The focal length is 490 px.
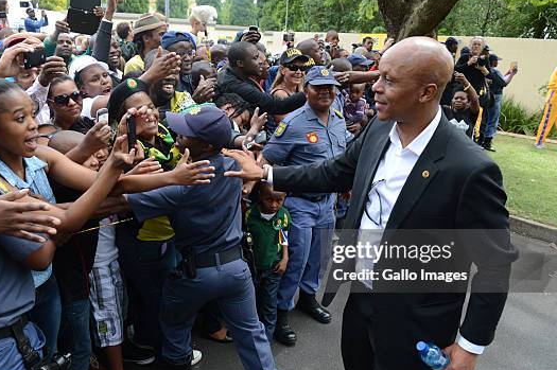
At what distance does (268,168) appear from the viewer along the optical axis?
8.85 feet

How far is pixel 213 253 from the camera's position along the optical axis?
2759 millimetres

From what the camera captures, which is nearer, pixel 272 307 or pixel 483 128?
pixel 272 307

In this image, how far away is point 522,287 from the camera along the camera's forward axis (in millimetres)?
5067

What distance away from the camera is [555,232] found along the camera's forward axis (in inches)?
244

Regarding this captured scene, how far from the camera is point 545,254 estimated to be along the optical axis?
5893 mm

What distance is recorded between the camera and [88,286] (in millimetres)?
2508

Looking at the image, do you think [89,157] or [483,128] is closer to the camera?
[89,157]

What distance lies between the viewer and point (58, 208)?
2010 mm

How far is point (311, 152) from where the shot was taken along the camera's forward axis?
12.8 feet

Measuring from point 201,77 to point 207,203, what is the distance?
7.92 ft

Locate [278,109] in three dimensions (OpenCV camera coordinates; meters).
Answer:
(0.00, -0.71, 4.61)

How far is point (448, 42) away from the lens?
9959 millimetres

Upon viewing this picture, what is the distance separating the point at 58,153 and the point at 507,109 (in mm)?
13318

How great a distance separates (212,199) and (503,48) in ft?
48.5

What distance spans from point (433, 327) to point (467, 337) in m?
0.15

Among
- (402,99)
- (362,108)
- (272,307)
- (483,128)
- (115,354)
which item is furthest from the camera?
(483,128)

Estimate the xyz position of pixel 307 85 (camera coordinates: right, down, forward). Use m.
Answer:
(0.23, -0.80, 3.96)

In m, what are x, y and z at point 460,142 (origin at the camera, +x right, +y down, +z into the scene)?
(0.75, -0.18, 2.05)

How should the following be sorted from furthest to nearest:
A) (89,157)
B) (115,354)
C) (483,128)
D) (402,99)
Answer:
(483,128) > (115,354) > (89,157) > (402,99)

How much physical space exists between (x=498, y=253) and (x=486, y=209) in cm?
18

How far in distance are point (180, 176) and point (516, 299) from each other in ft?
12.8
